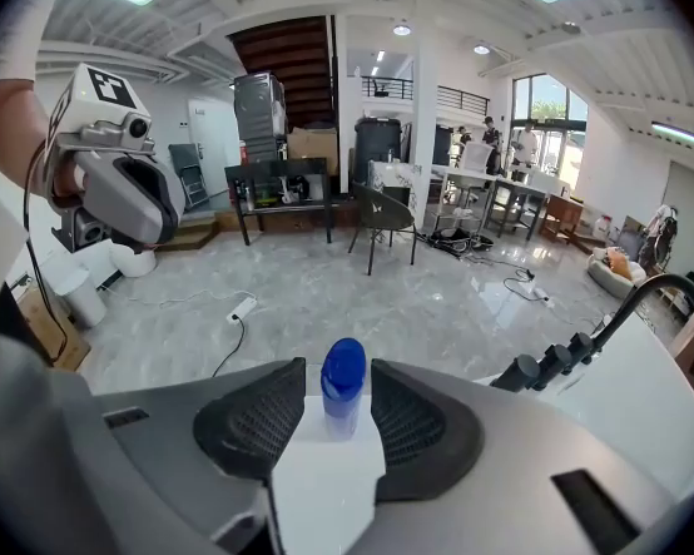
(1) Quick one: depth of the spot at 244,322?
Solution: 110.1 cm
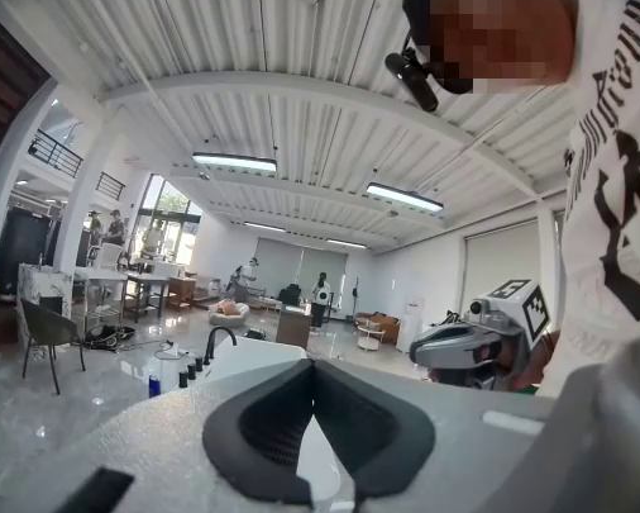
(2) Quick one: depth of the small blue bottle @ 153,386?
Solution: 47.6 cm
